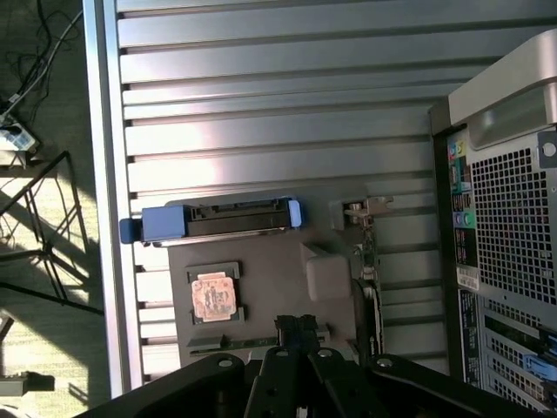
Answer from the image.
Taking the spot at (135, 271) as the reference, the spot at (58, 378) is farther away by 33in.
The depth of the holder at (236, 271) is 14in.
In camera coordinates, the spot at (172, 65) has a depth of 15in.
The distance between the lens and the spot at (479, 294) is 12in.
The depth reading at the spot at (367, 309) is 12in.
